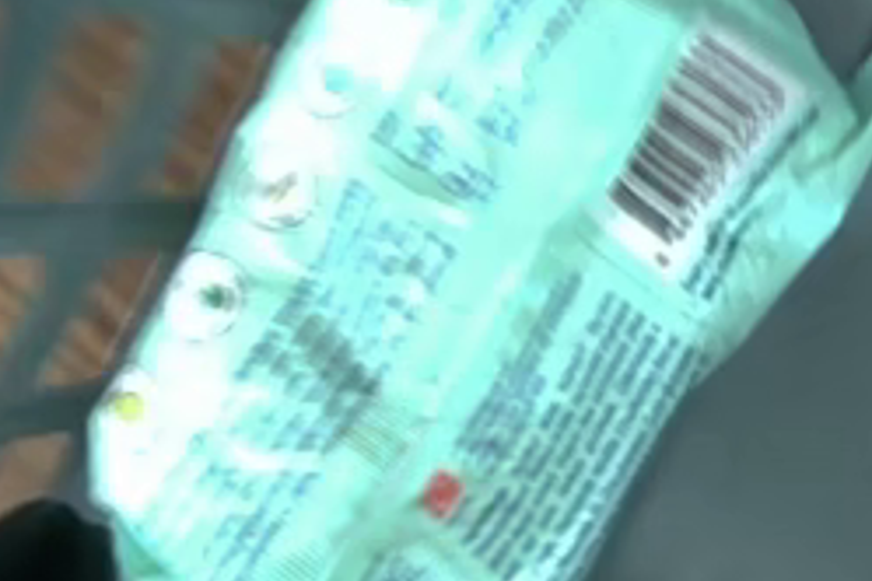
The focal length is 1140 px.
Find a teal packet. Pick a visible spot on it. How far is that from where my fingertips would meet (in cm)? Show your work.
Where the fingertips would meet: at (542, 565), depth ≈ 9.5 cm
Teal packet: at (555, 148), depth ≈ 14.3 cm
Ahead = object depth - fingertip depth = 14.3 - 9.5 = 4.8 cm
Right of the fingertips ≈ 0.1 cm
Down from the fingertips ≈ -3.5 cm
Straight-line distance = √(ahead² + right² + down²) = √(4.8² + 0.1² + (-3.5)²) = 5.9 cm
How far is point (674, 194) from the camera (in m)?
0.138
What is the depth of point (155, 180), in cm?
15.7
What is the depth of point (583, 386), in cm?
14.4
